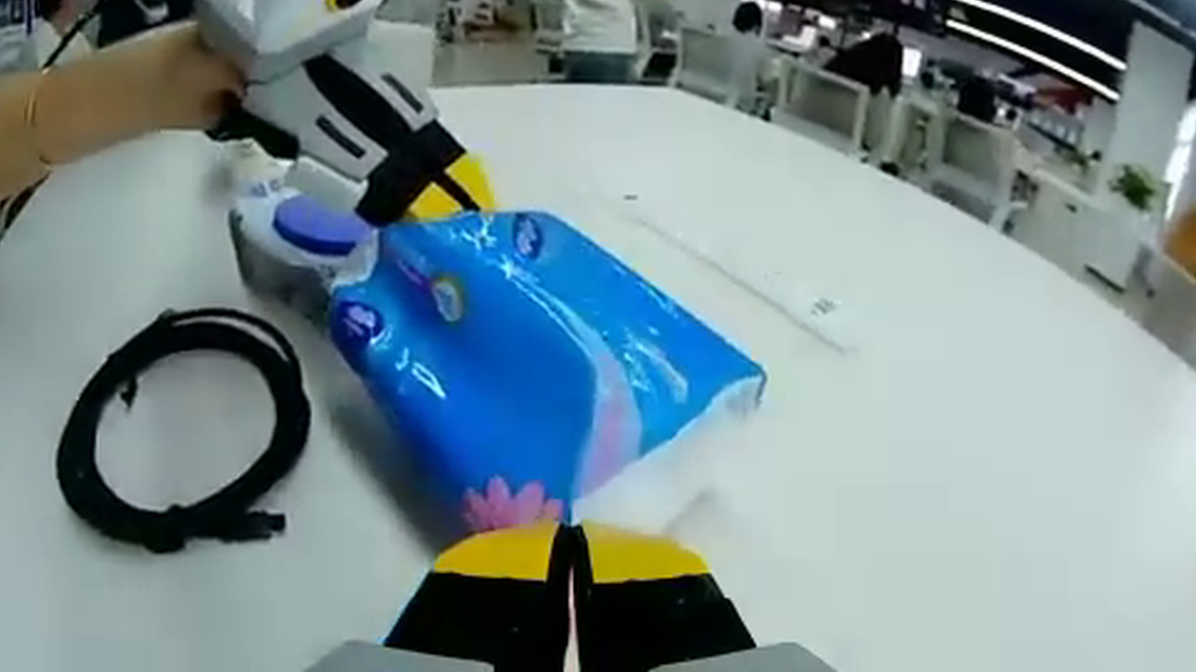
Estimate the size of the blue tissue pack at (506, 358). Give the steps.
Actual size ~ 10.4 cm
Edges: (398, 429), (634, 275)
Apparent size = sqrt((634 - 398)**2 + (429 - 275)**2) = 282 px
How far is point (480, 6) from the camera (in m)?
4.703
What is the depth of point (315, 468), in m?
0.181
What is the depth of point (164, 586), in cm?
11.9
